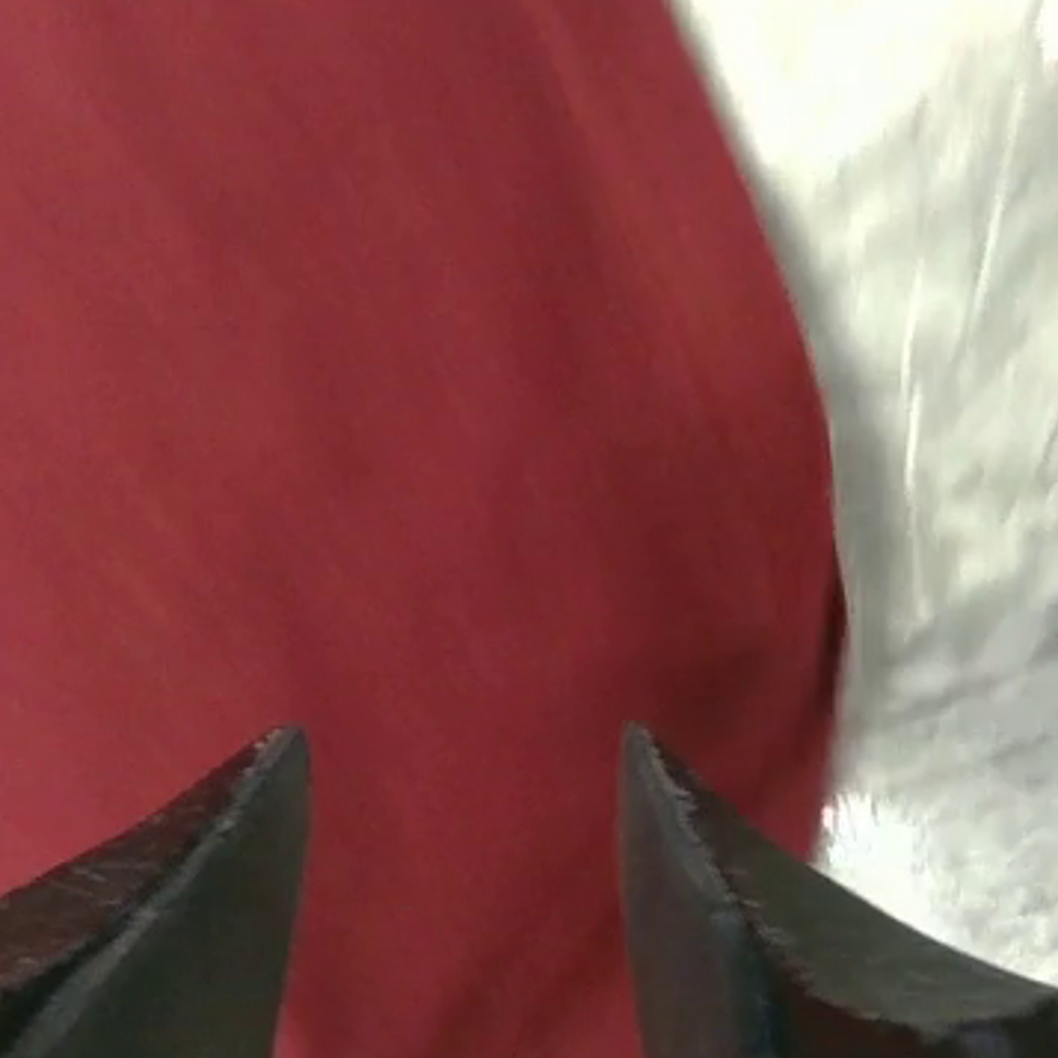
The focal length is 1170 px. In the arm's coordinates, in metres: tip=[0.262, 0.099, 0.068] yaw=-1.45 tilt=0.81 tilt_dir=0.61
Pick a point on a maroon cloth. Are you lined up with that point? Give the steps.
Maroon cloth: at (105, 345)
Where the gripper would land if it went straight down: (622, 672)
Error right in the image ≈ -0.100 m
Error up in the image ≈ 0.056 m
Image right, in the arm's axes = (cos(yaw), sin(yaw)) = (cos(-1.45), sin(-1.45)) = (0.121, -0.993)
Image up, in the arm's axes = (-sin(yaw), cos(yaw)) = (0.993, 0.121)
Move = error right × image right + error up × image up = -0.100 × (0.121, -0.993) + 0.056 × (0.993, 0.121) = (0.044, 0.106) m
Target = tip + move = (0.262, 0.099) + (0.044, 0.106) = (0.306, 0.205) m
Length of the move = √(0.044² + 0.106²) = 0.115 m
Lined up (within 0.02 m)? 0.115 ≥ 0.02, so no
